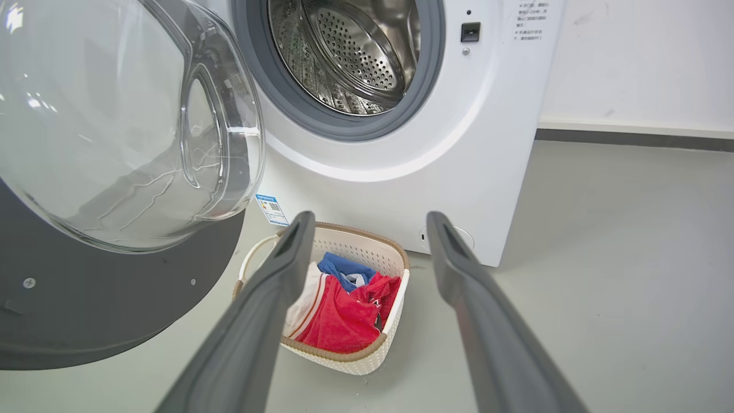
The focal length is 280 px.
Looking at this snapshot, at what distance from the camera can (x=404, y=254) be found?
511 millimetres

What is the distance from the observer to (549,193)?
783 mm

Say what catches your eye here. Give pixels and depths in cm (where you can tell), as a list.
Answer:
- door (86,297)
- basket (396,310): 42.5 cm
- machine (448,143): 45.2 cm

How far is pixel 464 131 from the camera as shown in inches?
16.60

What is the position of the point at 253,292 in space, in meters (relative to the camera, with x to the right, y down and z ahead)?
(-0.029, 0.024, 0.074)

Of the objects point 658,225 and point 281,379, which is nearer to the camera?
point 281,379

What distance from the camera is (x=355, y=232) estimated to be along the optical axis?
1.911 feet

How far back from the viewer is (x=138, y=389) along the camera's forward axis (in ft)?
1.817

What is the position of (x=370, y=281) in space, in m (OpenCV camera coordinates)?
(0.010, 0.154, 0.553)

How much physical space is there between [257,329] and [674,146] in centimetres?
125.9

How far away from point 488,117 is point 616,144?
800mm

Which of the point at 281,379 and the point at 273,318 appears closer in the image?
the point at 273,318

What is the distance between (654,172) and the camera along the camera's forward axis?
0.764 meters

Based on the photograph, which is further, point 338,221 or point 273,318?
point 338,221

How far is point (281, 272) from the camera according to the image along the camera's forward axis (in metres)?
0.082

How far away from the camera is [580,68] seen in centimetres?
79.1

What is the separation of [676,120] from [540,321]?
79.3cm

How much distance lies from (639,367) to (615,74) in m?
0.758
